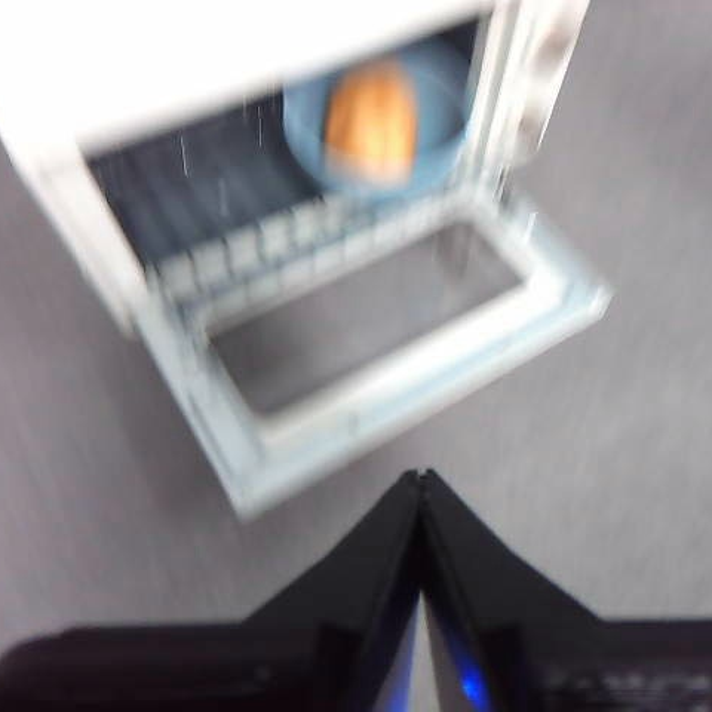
How does the arm need to move the fingertips, in the gripper frame, to reach the oven at (232,88)?
A. right by 0.093 meters, up by 0.079 meters, forward by 0.254 meters
B. right by 0.093 meters, down by 0.079 meters, forward by 0.254 meters
C. left by 0.093 meters, down by 0.079 meters, forward by 0.254 meters
D. left by 0.093 meters, up by 0.079 meters, forward by 0.254 meters
D
